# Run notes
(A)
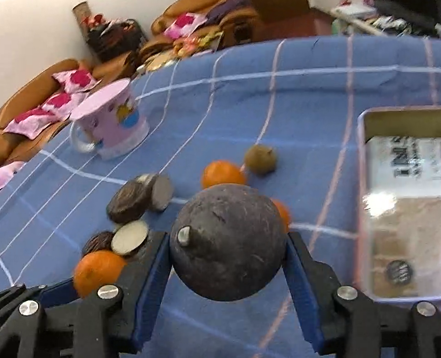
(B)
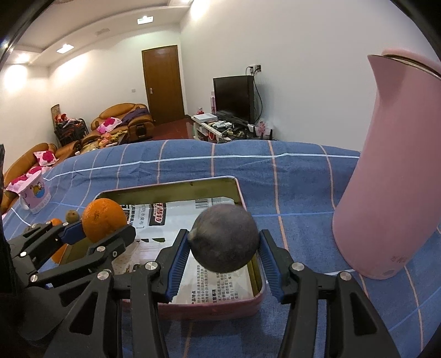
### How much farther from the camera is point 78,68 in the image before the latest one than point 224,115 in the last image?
132.2 cm

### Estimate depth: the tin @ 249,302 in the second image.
roughly 8.9 cm

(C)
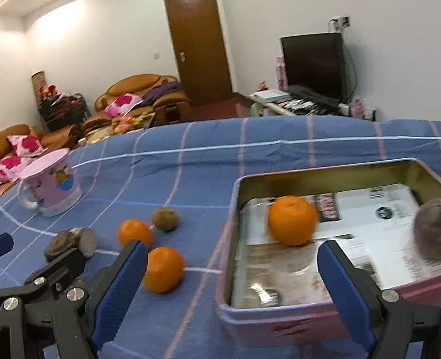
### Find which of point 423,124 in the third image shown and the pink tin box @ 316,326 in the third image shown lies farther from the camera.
point 423,124 in the third image shown

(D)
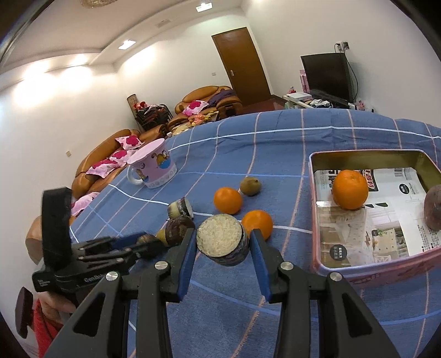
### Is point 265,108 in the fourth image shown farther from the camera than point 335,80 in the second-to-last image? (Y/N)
Y

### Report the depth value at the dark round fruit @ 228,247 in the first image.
roughly 9.3 cm

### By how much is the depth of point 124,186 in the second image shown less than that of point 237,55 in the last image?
284.0 cm

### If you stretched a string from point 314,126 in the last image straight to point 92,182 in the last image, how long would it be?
roughly 251.6 cm

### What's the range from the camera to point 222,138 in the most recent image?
roughly 34.5 cm

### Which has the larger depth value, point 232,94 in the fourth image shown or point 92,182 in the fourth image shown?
point 232,94 in the fourth image shown

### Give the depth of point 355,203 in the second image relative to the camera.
roughly 13.7 cm

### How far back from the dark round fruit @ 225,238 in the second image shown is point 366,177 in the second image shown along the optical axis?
roughly 2.8 cm

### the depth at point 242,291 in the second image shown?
roughly 13.2 cm

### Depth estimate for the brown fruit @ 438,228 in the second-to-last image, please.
roughly 13.2 cm

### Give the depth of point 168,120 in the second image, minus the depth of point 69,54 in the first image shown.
51.9 cm

